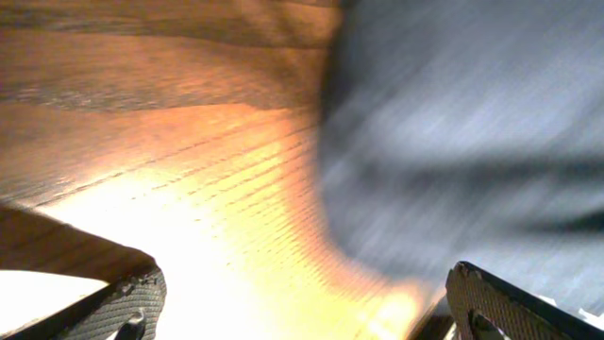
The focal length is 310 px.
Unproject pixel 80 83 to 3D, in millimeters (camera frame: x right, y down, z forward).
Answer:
(-49, -19, 66)

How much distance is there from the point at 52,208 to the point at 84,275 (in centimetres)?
2.2

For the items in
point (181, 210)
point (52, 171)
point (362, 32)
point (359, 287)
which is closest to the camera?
point (52, 171)

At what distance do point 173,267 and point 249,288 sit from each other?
4.2 centimetres

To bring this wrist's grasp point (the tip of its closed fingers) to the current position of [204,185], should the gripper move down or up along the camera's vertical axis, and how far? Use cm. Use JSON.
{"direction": "up", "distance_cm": 2.9}

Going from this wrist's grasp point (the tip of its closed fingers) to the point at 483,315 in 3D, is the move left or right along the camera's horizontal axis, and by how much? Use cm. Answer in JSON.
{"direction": "right", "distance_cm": 4.6}

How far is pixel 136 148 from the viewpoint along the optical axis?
0.259ft

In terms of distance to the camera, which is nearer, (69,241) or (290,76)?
(69,241)

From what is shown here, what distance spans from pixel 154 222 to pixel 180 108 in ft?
0.112

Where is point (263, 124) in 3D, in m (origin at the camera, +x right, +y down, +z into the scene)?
(-0.014, -0.016, 0.106)

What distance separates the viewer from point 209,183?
0.099m

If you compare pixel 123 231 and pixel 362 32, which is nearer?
pixel 123 231

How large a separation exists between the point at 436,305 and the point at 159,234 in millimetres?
347

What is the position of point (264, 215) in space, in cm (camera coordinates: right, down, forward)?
(-1.6, 1.8, 12.2)

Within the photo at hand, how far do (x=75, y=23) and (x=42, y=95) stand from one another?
0.016 metres

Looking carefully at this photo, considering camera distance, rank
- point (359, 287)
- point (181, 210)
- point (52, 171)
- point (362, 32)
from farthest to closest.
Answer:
point (359, 287)
point (362, 32)
point (181, 210)
point (52, 171)

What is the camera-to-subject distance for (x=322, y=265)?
0.170 metres

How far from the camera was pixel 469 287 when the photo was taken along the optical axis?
0.083m

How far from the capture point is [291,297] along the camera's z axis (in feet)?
0.517

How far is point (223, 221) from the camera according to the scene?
0.108 metres

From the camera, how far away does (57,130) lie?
6.6 cm

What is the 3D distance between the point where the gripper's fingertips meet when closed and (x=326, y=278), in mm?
88

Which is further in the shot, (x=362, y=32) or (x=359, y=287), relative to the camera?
(x=359, y=287)

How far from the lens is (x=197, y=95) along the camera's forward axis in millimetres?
86

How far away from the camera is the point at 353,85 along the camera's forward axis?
134 mm

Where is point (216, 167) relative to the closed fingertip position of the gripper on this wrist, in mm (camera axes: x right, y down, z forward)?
(-27, -35, 3)
